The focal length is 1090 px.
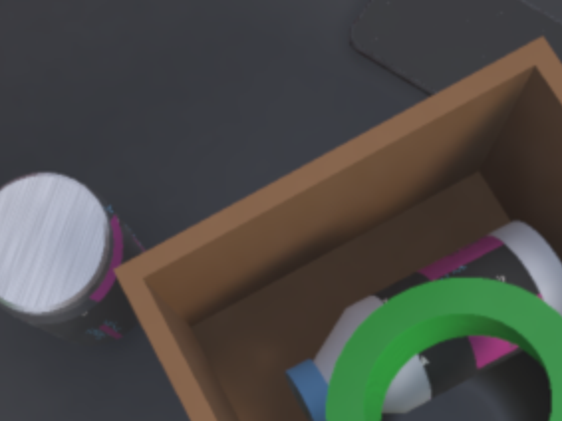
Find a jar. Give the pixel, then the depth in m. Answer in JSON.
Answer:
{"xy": [56, 257], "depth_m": 0.492}

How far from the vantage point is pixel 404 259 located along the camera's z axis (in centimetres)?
60.9

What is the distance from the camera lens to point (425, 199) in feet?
2.020

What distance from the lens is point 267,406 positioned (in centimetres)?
59.4

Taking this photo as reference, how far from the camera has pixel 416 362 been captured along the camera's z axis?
0.502 meters

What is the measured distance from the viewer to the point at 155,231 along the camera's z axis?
0.621 meters

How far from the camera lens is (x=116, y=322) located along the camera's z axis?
564 millimetres

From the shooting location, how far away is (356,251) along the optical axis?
611 millimetres

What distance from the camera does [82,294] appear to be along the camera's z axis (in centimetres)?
48.9
